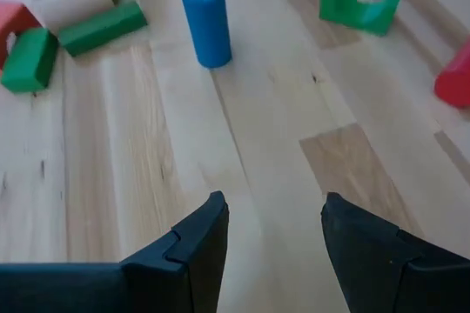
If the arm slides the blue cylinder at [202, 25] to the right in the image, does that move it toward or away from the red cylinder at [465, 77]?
Toward
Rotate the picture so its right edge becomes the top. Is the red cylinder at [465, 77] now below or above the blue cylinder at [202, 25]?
Above
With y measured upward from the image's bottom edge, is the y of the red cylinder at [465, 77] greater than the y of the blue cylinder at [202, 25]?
No
